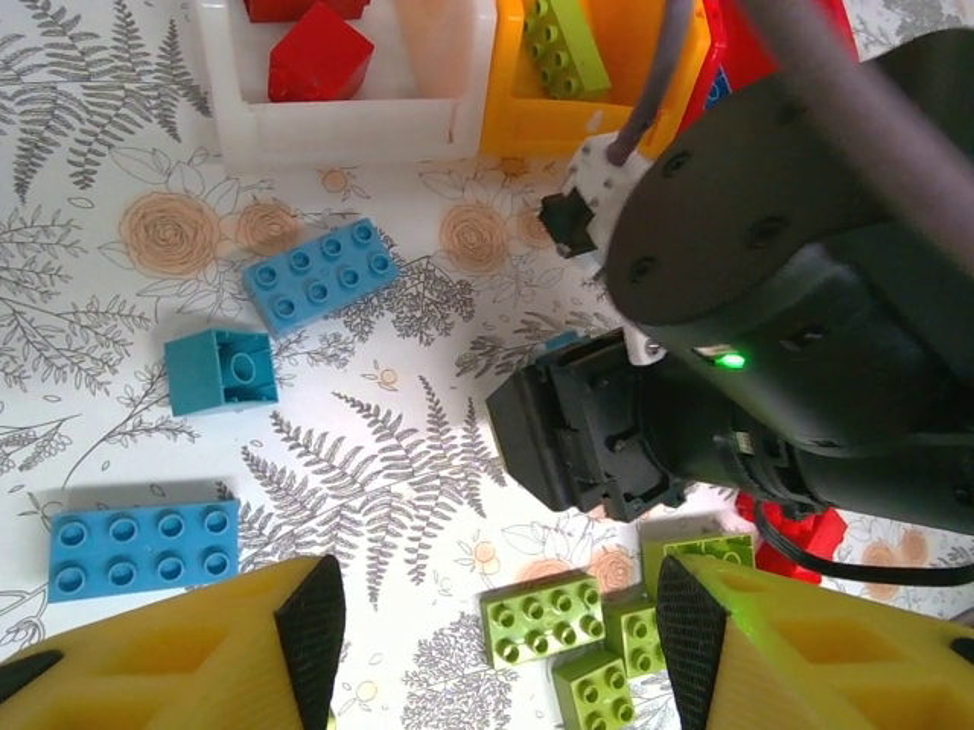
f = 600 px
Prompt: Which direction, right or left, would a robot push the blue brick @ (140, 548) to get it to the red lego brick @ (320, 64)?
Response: right

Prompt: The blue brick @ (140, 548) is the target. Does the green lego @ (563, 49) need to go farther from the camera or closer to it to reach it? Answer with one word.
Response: closer

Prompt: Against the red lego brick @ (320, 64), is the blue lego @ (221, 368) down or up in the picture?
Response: down

